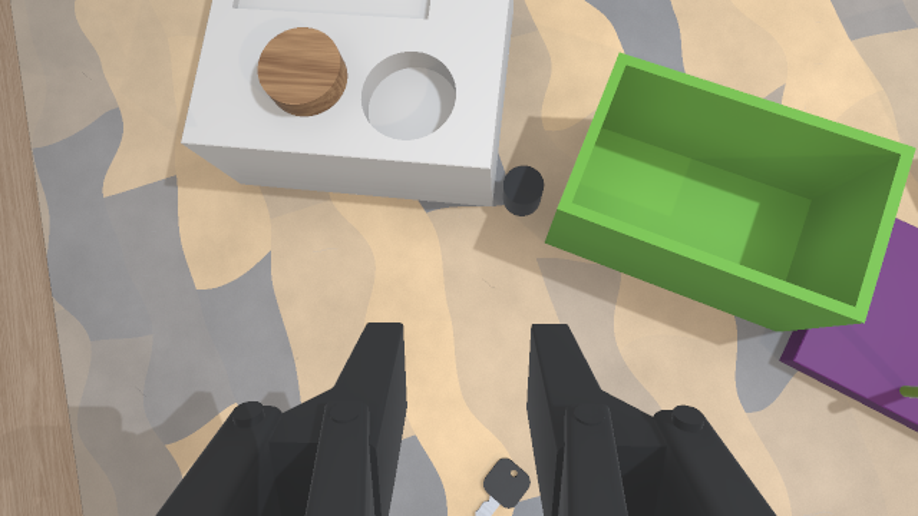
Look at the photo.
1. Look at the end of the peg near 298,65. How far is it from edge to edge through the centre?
43 mm
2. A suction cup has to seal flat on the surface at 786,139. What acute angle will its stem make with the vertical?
90°
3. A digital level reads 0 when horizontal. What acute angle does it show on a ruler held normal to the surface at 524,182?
90°
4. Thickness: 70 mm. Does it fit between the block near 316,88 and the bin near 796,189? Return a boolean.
false
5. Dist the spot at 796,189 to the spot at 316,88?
277 mm
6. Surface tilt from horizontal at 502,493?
1°
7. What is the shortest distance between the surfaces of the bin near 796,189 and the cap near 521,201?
11 mm
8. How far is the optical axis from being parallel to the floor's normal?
12°
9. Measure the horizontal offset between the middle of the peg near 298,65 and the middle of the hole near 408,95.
55 mm
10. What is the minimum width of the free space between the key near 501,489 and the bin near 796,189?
126 mm
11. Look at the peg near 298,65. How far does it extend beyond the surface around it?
14 mm
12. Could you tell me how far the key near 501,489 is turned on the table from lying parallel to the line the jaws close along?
51°
